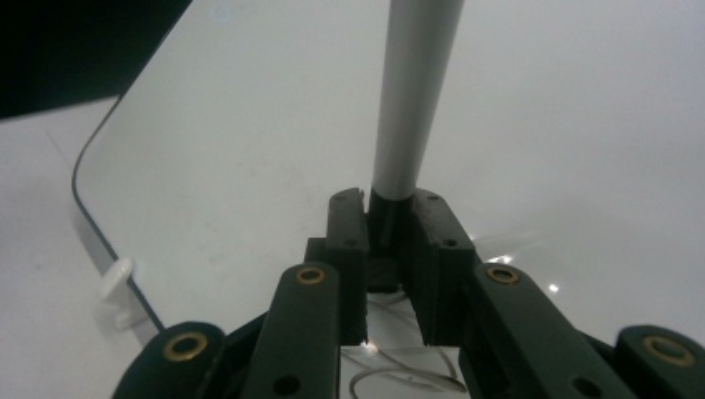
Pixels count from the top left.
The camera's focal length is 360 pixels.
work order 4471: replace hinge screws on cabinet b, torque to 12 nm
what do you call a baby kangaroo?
a joey

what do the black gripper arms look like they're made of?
probably plastic

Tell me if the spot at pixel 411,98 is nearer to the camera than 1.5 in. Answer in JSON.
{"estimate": false}

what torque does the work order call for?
12 nm

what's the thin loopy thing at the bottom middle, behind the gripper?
a pale cable or cord

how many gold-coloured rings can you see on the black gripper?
four

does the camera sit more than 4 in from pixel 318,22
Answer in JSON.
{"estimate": true}

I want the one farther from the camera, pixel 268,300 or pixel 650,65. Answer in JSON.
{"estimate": "pixel 268,300"}

